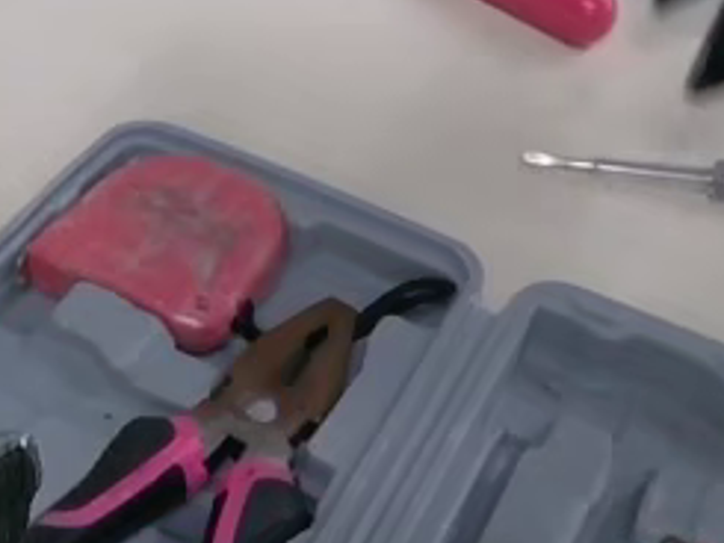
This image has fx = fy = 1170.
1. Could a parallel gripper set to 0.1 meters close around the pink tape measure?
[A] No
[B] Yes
[B] Yes
